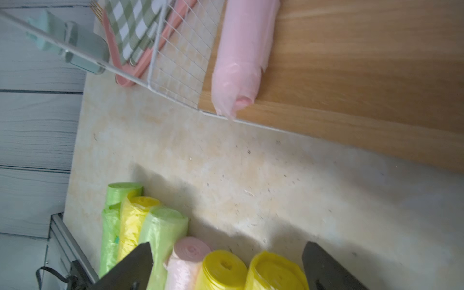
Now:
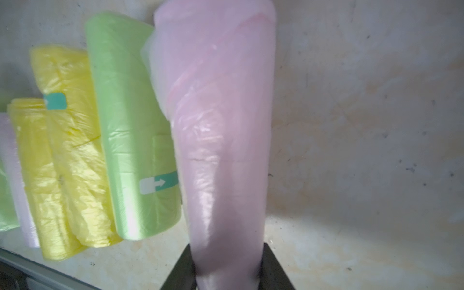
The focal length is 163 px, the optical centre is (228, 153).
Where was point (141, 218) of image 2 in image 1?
out of view
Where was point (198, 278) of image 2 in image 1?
moved
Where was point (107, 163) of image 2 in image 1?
out of view
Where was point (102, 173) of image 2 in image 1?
out of view
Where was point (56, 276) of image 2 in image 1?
out of view
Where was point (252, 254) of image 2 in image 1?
moved
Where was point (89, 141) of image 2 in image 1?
out of view
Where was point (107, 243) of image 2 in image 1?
out of view
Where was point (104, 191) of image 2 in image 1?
out of view
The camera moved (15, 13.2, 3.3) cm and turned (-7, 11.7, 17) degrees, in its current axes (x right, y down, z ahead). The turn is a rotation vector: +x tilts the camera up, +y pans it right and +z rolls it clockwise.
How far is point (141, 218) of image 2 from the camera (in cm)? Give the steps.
Match in image 1: out of view, so can't triangulate
Estimated depth: about 10.5 cm
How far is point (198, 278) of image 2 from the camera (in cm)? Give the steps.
Match in image 1: it moved, so can't triangulate
Estimated depth: about 7.5 cm
